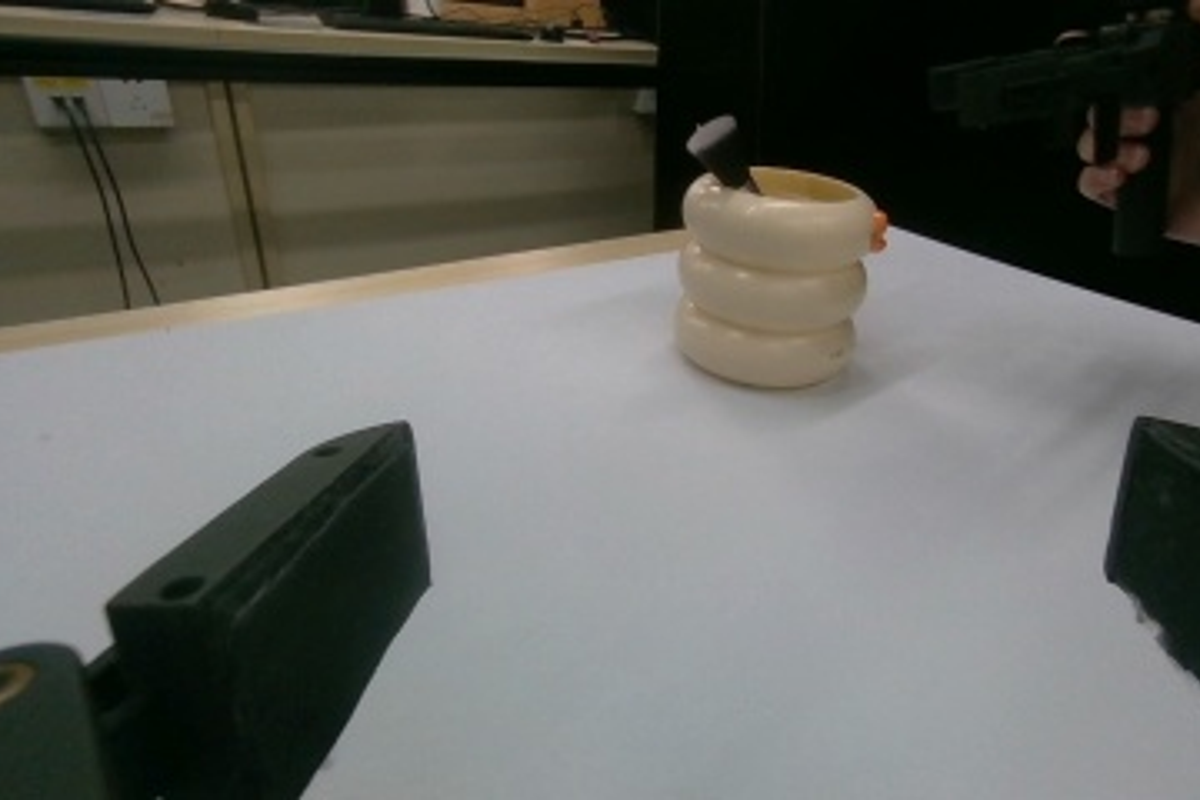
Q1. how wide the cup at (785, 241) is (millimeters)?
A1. Looks like 95 millimeters.

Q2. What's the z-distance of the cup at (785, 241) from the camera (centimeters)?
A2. That's 34.3 centimeters.

